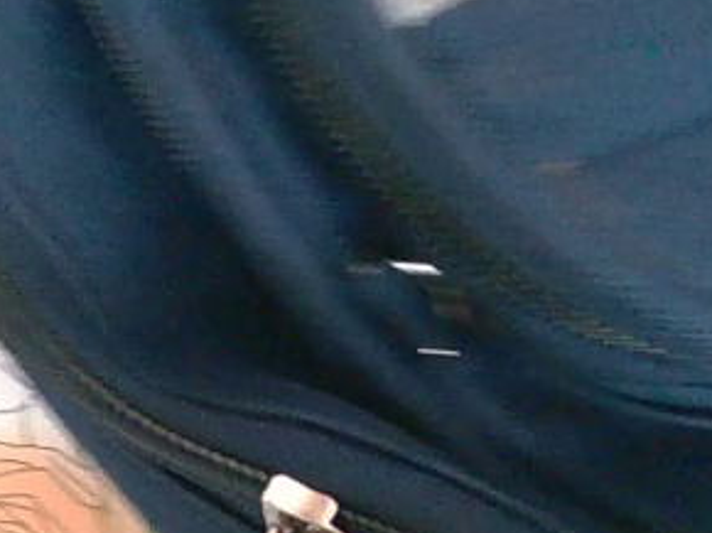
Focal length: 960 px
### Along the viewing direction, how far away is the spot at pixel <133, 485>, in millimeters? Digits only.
131

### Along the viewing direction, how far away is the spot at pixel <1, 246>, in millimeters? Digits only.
126

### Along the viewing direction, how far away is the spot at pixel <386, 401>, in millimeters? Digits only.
120

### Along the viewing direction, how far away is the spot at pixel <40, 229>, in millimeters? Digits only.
123

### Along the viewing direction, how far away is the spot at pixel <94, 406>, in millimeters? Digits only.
127

